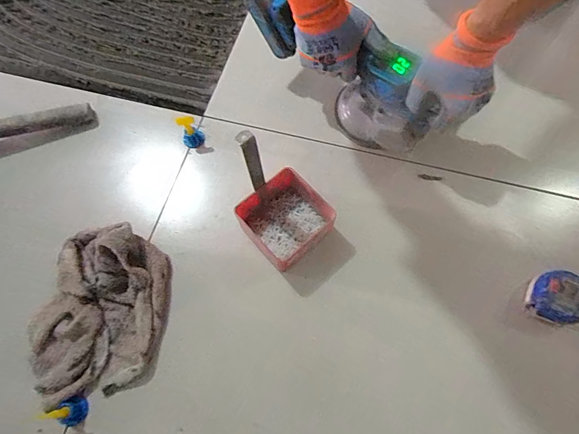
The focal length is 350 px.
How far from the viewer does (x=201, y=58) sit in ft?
2.077

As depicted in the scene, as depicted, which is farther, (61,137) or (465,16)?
(61,137)

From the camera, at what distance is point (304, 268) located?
1.557 ft

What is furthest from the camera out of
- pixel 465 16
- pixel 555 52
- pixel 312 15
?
pixel 555 52

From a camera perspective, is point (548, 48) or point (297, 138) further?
point (548, 48)

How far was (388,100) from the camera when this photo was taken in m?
0.481

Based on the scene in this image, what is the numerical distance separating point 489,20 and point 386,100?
0.151m

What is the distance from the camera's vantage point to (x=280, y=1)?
0.484 meters

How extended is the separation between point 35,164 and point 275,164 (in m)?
0.389

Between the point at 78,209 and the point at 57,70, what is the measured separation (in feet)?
0.838

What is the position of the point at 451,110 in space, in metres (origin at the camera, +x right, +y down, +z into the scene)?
(0.193, -0.127, 0.422)

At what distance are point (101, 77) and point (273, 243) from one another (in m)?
0.442

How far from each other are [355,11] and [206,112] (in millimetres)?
270

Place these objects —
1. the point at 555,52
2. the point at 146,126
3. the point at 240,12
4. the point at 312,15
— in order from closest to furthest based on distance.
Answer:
the point at 312,15
the point at 146,126
the point at 240,12
the point at 555,52

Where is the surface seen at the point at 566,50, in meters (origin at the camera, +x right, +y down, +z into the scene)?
(0.572, -0.343, 0.731)

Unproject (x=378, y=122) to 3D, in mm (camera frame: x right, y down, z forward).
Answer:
(125, -133, 500)

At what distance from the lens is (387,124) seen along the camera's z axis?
48.8 cm

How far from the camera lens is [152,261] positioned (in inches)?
18.31

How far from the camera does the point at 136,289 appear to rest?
45.1cm

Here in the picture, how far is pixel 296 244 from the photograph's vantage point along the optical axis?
0.482 meters

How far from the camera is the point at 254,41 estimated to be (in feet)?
2.076

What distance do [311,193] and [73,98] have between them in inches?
16.70

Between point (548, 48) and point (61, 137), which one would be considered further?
point (548, 48)
